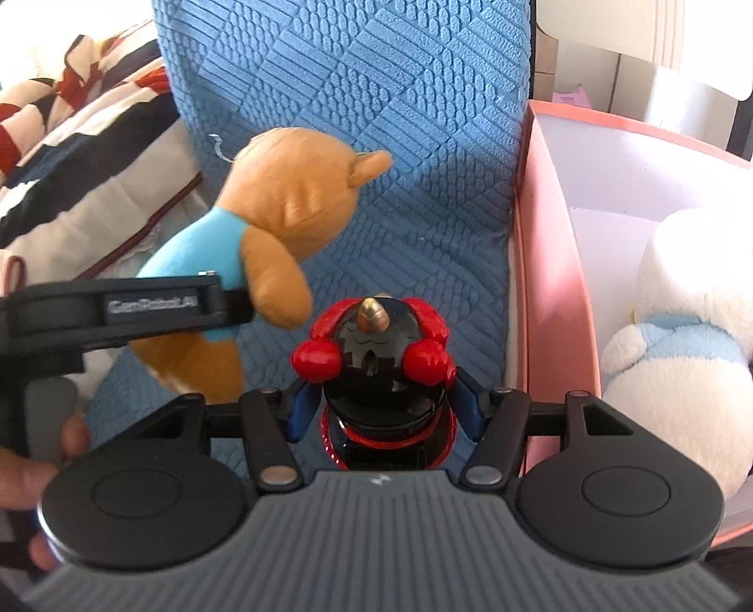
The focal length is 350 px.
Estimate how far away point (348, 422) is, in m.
0.115
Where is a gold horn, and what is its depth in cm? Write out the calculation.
Position in the image: (372, 319)
Edge pixels: (373, 297), (373, 333)
Apparent span = 333 - 297 = 36 px
Physical span ≈ 1.1 cm
Distance = focal length * physical span / apparent span = 350 * 1.1 / 36 = 10.7 cm
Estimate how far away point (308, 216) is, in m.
0.182
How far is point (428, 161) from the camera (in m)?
0.284
